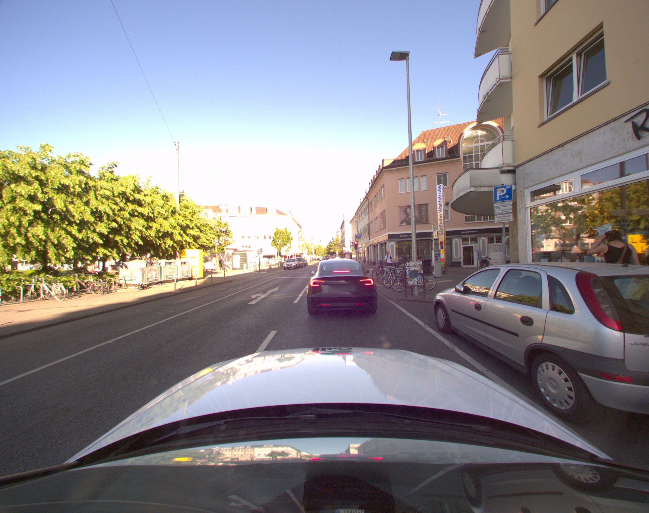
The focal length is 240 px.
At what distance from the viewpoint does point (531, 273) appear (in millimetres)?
2803

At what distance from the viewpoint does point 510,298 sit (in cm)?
298

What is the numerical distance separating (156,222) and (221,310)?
1266cm

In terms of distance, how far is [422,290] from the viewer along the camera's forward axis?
975 cm

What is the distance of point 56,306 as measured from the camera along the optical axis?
9.18m

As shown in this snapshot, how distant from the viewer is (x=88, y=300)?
10311 millimetres

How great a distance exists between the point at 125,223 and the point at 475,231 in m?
28.2

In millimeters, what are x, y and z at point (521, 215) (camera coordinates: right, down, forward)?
(6641, -1348, 8362)

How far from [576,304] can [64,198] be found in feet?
56.9

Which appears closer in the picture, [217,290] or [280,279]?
[217,290]

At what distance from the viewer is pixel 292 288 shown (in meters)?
11.9

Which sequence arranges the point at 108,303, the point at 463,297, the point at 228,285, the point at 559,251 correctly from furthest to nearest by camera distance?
1. the point at 228,285
2. the point at 108,303
3. the point at 559,251
4. the point at 463,297

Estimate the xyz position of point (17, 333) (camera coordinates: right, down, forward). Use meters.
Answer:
(-7.67, 1.91, 5.98)

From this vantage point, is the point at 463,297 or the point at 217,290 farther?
the point at 217,290

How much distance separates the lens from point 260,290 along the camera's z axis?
11627 millimetres

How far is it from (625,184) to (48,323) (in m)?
15.2

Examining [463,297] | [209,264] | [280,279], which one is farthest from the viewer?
[209,264]

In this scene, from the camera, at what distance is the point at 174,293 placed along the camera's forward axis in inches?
476

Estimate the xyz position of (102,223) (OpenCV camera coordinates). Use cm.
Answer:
(-1204, -166, 1291)

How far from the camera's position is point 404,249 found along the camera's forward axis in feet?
102

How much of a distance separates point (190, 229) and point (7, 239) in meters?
10.6

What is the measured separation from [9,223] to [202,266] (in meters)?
11.4

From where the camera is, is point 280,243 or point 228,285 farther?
point 280,243
